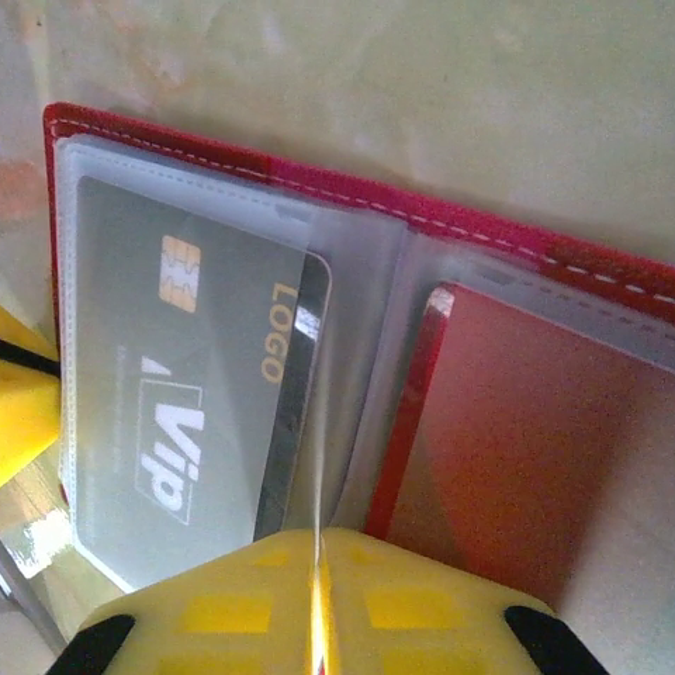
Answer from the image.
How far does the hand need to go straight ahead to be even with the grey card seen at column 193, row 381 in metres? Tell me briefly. 0.014 m ahead.
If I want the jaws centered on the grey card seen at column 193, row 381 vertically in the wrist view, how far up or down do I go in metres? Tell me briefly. Offset is 0.026 m up.
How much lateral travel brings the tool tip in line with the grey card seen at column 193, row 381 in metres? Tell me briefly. Maybe 0.022 m left.
